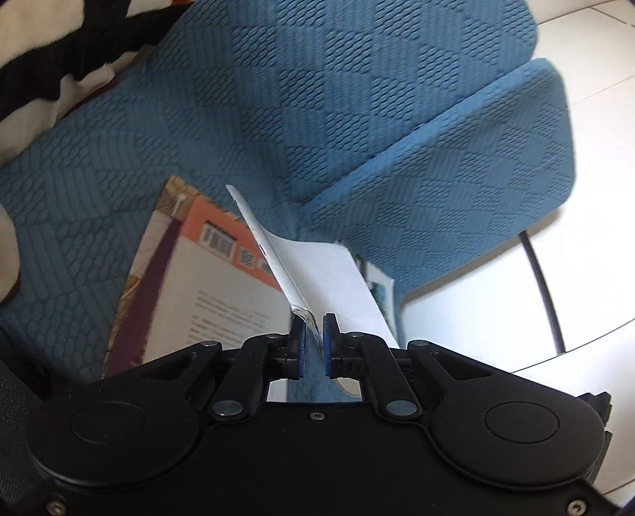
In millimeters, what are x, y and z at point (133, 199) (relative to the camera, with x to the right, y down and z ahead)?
(-182, -49, 256)

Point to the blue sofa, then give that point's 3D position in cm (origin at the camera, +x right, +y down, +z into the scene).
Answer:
[278,99], at (-5.2, -21.1, 38.2)

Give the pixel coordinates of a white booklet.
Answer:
(278,258)

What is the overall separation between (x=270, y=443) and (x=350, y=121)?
1.387ft

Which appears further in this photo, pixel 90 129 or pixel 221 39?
pixel 221 39

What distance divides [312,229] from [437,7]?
408mm

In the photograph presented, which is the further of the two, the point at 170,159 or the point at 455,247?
the point at 455,247

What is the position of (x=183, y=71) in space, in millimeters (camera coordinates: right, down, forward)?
(-183, -245, 329)

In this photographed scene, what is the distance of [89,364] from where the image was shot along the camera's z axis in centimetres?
16.7

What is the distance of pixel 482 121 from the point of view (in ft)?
1.180

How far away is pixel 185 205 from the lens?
30.4 cm

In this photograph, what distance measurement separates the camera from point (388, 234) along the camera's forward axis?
554 mm

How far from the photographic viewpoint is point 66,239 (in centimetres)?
18.4

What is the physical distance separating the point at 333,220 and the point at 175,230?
28.4 cm

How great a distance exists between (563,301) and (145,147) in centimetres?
81.7

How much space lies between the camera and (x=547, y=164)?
0.418 m

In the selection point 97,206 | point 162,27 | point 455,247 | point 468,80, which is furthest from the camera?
point 455,247

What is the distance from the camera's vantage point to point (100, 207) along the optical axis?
22.2 centimetres

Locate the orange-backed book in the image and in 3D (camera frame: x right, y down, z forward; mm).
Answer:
(206, 286), at (-98, 34, 258)

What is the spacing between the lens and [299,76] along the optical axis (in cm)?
35.5
